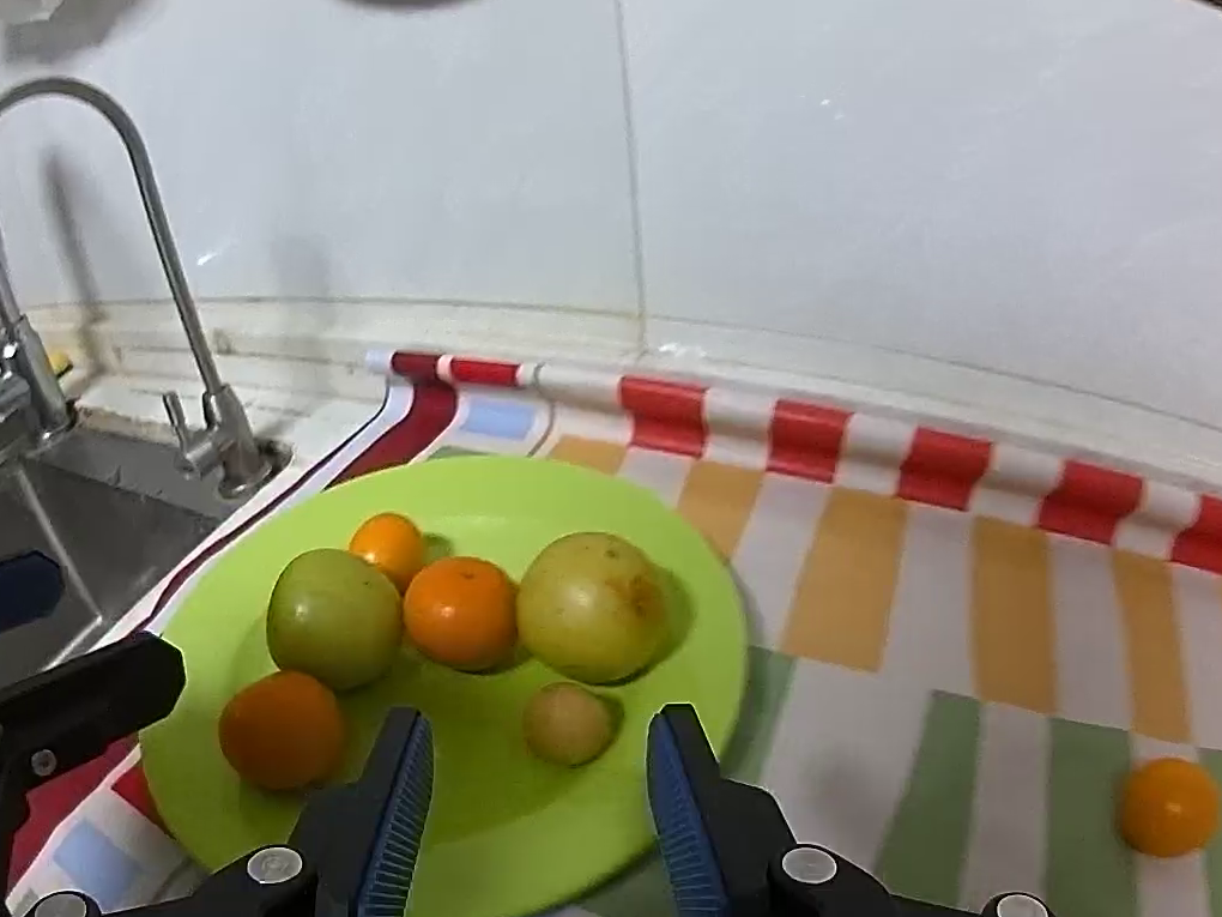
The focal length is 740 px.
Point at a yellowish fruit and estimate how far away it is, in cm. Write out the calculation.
Pixel: (572, 722)
Opposite edges: (525, 705), (608, 745)
Span in the image = sqrt((608 - 525)^2 + (745 - 705)^2) = 92 px
Physical span: about 2.8 cm
Distance from the camera = focal length * physical span / span in the image = 740 * 2.8 / 92 = 22.5 cm
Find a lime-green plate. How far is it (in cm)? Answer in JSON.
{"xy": [518, 836], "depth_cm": 19.9}
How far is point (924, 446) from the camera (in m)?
0.290
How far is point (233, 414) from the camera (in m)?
0.396
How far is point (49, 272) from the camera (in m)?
0.568
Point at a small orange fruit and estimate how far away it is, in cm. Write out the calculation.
Pixel: (458, 609)
Opposite edges: (460, 556), (460, 669)
Span in the image = 669 - 556 = 113 px
Physical span: about 3.8 cm
Distance from the camera = focal length * physical span / span in the image = 740 * 3.8 / 113 = 24.9 cm
